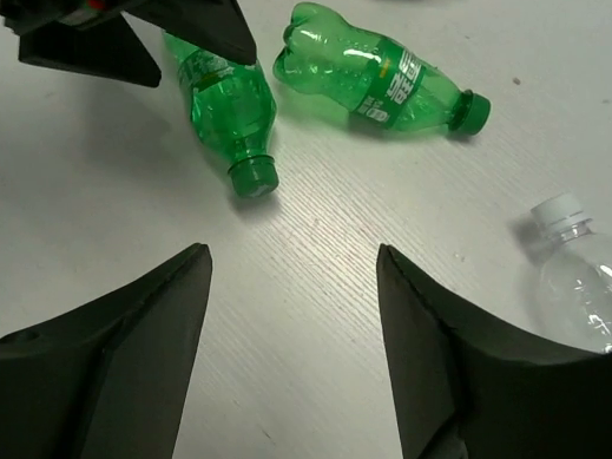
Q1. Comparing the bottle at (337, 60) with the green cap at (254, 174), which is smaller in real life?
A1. The green cap.

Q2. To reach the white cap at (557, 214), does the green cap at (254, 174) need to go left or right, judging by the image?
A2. Right.

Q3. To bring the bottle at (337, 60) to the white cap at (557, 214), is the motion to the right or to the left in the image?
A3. Right.

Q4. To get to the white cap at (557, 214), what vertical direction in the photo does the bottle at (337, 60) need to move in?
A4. Down.

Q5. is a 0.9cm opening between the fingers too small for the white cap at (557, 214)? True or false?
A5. True.

